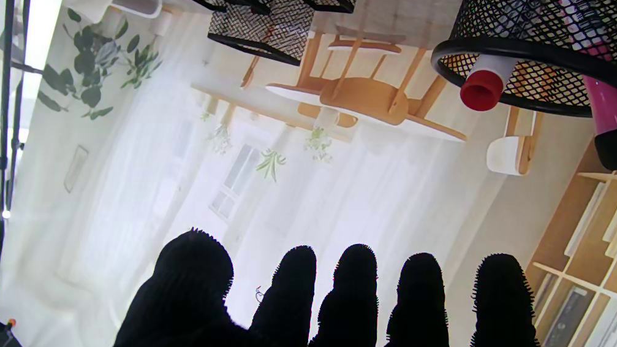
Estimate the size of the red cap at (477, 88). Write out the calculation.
True span ≈ 1.4 cm
Opposite edges: (465, 82), (499, 99)
Span in the image = √((499 - 465)² + (99 - 82)²) = 38 px
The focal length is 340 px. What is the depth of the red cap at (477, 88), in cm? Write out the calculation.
Depth = focal length × true span / span in the image = 340 × 1.4 / 38 = 12.5 cm
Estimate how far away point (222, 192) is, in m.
0.677
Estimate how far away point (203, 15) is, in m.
0.799
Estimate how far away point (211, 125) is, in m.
0.754
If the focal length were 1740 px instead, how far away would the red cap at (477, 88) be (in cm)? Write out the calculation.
Depth = focal length × true span / span in the image = 1740 × 1.4 / 38 = 64.1 cm
